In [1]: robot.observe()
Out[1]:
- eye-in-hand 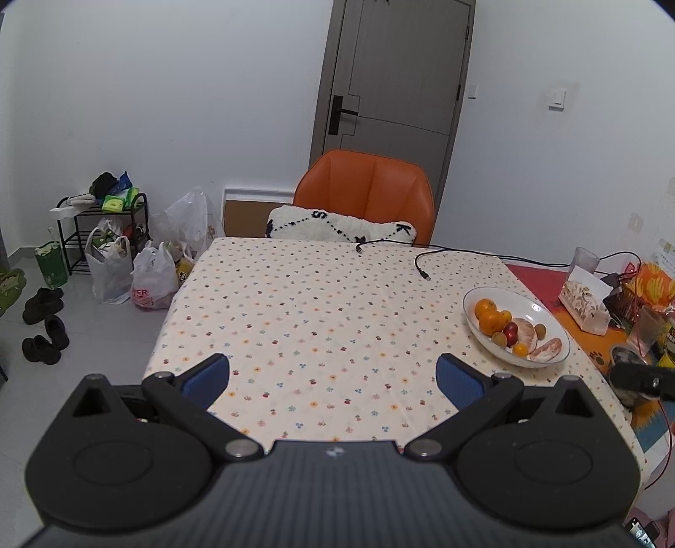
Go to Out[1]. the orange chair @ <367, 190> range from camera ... 1.1 meters
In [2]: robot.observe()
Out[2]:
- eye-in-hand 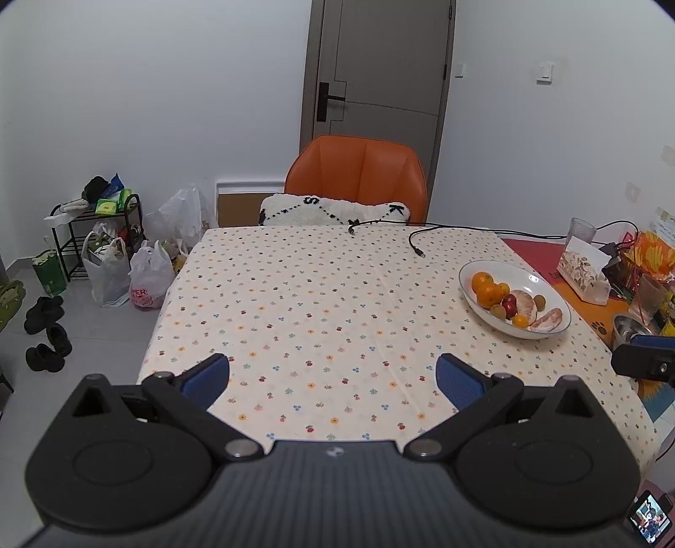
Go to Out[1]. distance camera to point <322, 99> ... 1.6 meters
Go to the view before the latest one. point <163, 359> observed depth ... 0.3 meters
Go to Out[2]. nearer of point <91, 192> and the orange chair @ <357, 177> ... The orange chair @ <357, 177>
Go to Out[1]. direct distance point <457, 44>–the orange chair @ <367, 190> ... 1.4 meters
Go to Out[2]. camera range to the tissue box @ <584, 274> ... 0.5 meters
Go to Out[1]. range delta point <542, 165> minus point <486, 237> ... -0.4 meters
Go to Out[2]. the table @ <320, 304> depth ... 0.4 meters
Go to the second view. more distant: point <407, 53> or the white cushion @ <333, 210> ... Point <407, 53>
